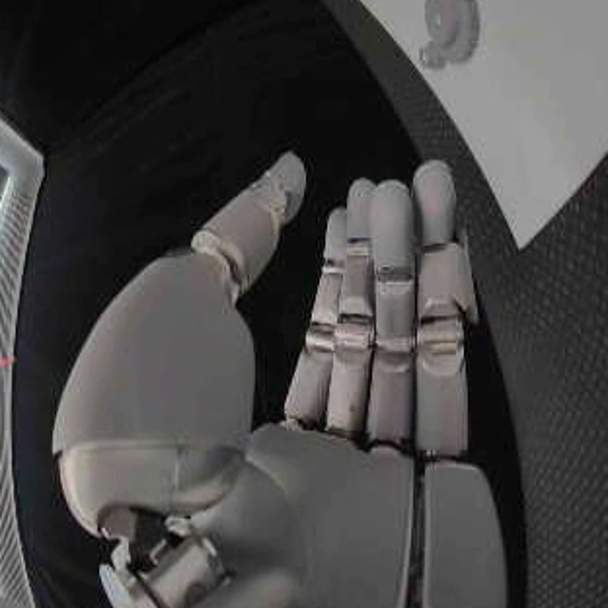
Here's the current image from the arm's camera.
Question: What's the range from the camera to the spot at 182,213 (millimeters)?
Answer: 837 mm.

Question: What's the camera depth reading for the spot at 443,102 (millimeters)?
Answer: The camera is 221 mm from the spot at 443,102.

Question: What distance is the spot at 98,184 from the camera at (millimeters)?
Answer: I'd say 960 mm.

